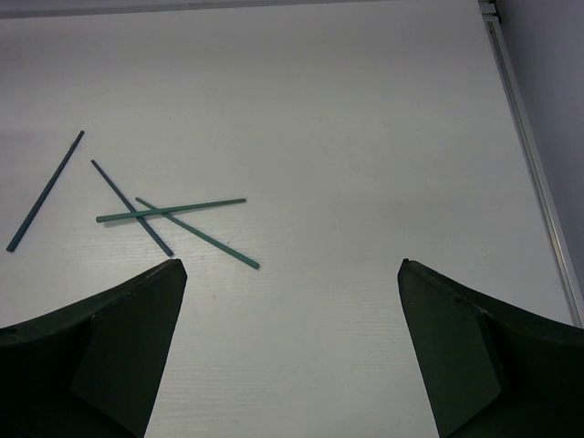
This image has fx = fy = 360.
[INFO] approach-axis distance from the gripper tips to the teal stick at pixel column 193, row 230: 19.7 cm.
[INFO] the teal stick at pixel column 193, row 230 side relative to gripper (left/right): Left.
